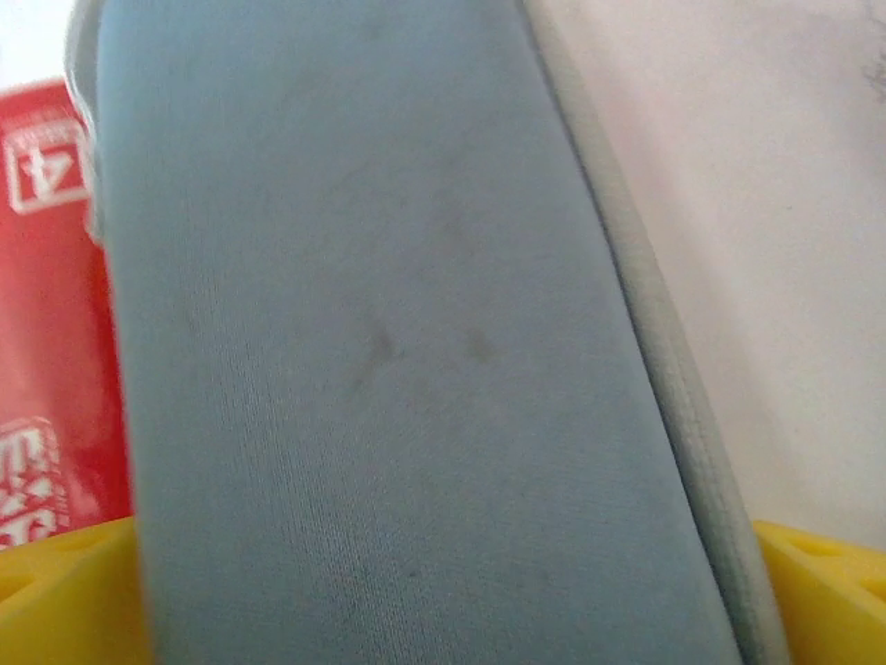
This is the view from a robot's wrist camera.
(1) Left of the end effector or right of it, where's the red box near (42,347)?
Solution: I'd say left.
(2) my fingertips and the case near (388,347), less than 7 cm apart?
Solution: yes
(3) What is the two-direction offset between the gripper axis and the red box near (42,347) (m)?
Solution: The gripper should go 0.084 m left and 0.023 m up.
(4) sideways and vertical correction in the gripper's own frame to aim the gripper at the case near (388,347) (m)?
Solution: Aligning the claw with the case near (388,347) in gripper coordinates takes 0.009 m left and 0.035 m up.
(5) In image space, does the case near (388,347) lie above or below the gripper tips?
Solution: In the picture, the case near (388,347) is above the gripper tips.
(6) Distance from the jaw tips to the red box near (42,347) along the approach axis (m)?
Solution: 0.030 m from the fingertips.
